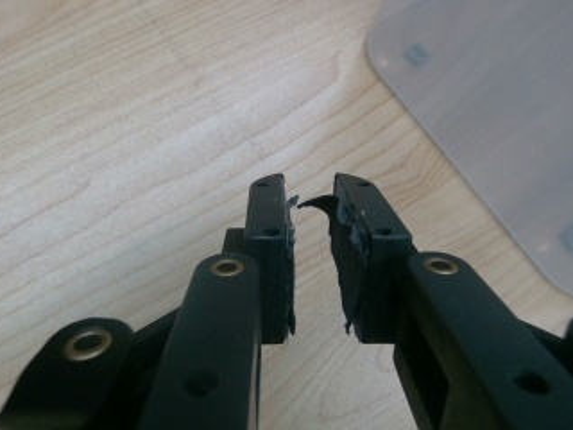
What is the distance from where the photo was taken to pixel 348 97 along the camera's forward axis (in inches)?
7.53

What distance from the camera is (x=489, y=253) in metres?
0.178

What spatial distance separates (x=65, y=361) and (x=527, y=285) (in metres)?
0.186

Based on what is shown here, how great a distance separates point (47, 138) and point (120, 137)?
30mm

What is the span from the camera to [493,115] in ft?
0.575

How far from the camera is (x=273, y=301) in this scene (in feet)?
0.270

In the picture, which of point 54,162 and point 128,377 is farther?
point 54,162

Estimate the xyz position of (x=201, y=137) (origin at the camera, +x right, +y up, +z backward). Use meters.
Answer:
(-0.038, 0.035, -0.174)

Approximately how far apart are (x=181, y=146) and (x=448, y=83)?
0.404 feet

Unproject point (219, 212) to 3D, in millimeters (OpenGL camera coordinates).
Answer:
(-29, 1, -166)

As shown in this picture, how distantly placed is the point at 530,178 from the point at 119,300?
197 millimetres

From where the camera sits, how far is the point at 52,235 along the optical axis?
153 millimetres

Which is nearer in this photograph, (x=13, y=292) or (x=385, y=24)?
(x=13, y=292)

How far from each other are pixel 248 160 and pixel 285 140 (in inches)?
0.80

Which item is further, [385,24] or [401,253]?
[385,24]

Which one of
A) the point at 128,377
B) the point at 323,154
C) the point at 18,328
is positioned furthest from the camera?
the point at 323,154

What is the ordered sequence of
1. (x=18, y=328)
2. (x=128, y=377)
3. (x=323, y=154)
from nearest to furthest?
(x=128, y=377) < (x=18, y=328) < (x=323, y=154)

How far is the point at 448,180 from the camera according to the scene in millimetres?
186

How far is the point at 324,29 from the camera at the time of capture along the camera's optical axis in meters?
0.201

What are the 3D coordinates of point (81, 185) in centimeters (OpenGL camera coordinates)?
(-8.6, 1.2, -16.0)

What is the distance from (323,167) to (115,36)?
0.117 metres

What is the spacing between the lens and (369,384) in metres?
0.154

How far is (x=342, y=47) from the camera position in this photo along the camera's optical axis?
0.200 meters
